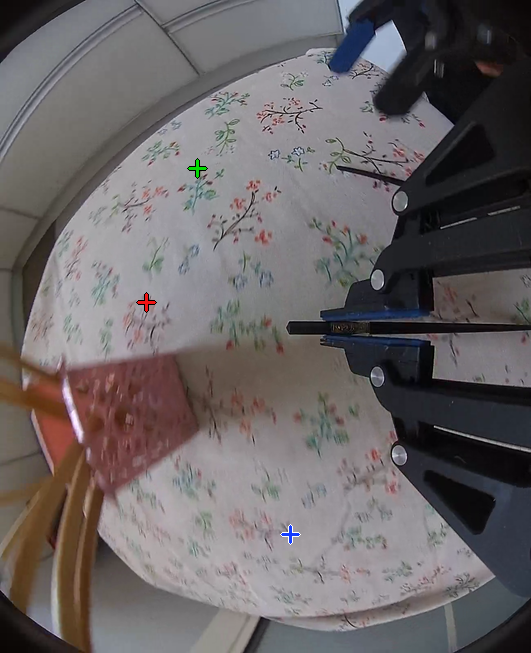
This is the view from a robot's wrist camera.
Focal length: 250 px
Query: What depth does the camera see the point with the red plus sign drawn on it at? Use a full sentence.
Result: The image puts the point with the red plus sign drawn on it at a depth of 7.3in.
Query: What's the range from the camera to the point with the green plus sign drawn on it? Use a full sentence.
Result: In camera coordinates, the point with the green plus sign drawn on it has a depth of 6.8in.
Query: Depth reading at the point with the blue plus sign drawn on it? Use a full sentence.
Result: In camera coordinates, the point with the blue plus sign drawn on it has a depth of 6.0in.
